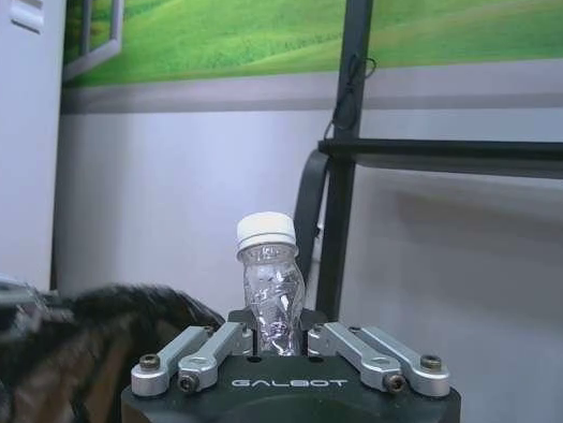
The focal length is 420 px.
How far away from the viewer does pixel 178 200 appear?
112.9cm

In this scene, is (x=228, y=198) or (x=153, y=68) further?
(x=153, y=68)

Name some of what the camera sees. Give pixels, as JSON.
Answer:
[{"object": "small clear bottle", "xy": [270, 286]}, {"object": "bin", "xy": [68, 370]}]

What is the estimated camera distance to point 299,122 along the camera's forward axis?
3.179 ft

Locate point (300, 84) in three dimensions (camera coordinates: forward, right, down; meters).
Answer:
(0.966, 0.042, -0.290)

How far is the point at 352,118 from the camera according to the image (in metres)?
0.781

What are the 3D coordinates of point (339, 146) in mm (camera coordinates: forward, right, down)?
(623, 84, -95)

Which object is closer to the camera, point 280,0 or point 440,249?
point 440,249

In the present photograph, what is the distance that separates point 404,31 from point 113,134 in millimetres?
853

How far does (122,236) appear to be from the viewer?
122.7 cm

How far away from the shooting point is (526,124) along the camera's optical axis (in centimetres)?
77.7

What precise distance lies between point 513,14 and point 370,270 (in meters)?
0.545

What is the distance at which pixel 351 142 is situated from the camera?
610mm

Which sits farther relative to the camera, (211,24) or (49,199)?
(211,24)

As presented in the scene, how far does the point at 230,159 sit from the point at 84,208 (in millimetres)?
572

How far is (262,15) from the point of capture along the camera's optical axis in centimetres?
100.8

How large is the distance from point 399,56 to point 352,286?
489mm

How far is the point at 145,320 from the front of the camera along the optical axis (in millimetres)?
414
